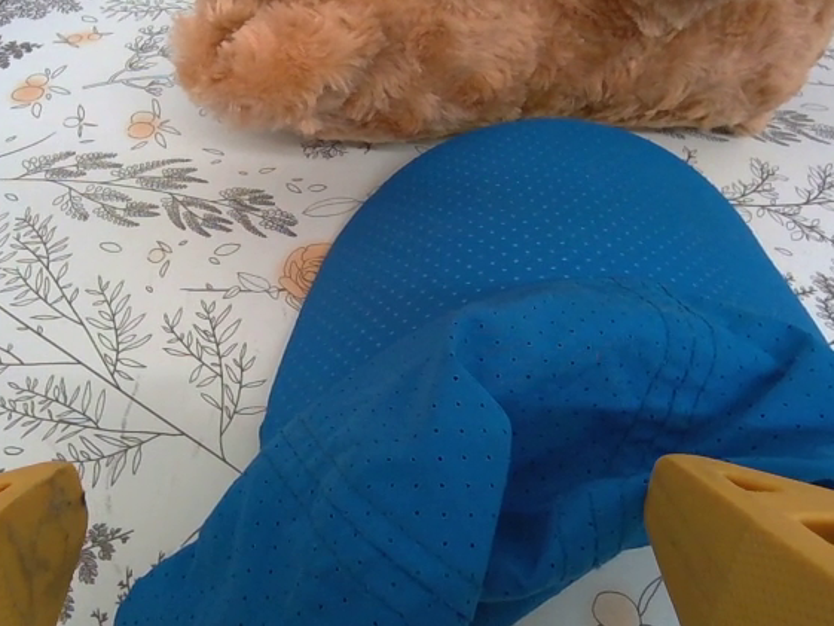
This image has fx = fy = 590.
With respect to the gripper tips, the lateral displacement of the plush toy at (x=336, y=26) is 8 mm left.
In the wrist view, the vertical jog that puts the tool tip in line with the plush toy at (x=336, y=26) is 63 mm up.
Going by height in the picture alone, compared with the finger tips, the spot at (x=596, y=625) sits lower.
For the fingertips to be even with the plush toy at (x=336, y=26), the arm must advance 114 mm.
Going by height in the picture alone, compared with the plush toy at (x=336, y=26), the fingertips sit lower.
